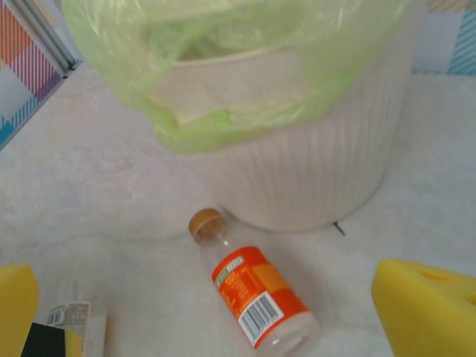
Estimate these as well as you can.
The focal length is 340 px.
My fingers need to get to the orange-label bottle near (262, 300). Left or right, up or down, forward or back, by how much each? Move 5.0cm right, 15.6cm down and 12.4cm forward.
Gripper needs to go left or right to reach the orange-labelled bottle near (279, 326)? Right, that's it.
Along the approach axis only, how far from the fingertips to the orange-labelled bottle near (279, 326)? The orange-labelled bottle near (279, 326): 10.4cm.
